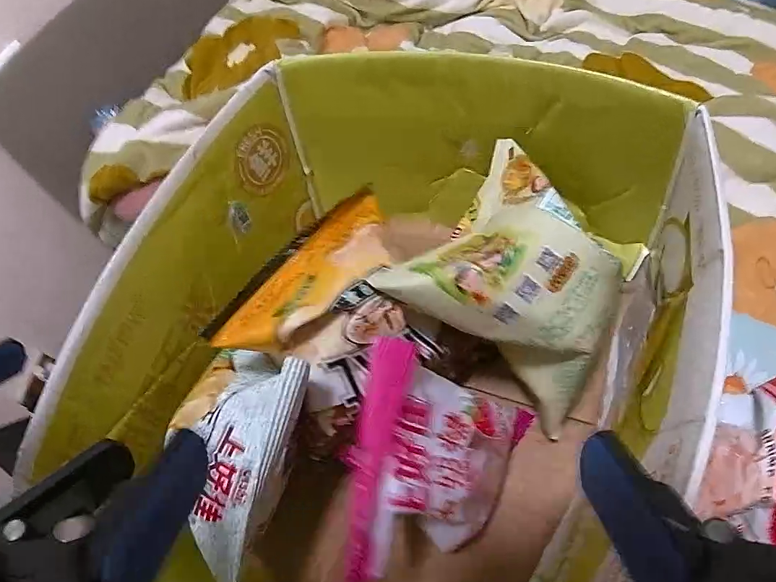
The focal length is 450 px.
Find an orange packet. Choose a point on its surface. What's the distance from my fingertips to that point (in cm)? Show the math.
Where the fingertips would meet: pixel (395, 432), depth: about 12.9 cm
Orange packet: pixel (300, 283), depth: about 20.8 cm
Forward = object depth - fingertip depth = 20.8 - 12.9 = 7.9 cm
Right of the fingertips: about -4.4 cm
Down from the fingertips: about -4.9 cm
Total distance = sqrt(forward^2 + right^2 + down^2) = sqrt(7.9^2 + (-4.4)^2 + (-4.9)^2) = 10.3 cm
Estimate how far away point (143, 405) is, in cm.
22.2
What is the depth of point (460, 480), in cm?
19.2
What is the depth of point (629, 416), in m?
0.169
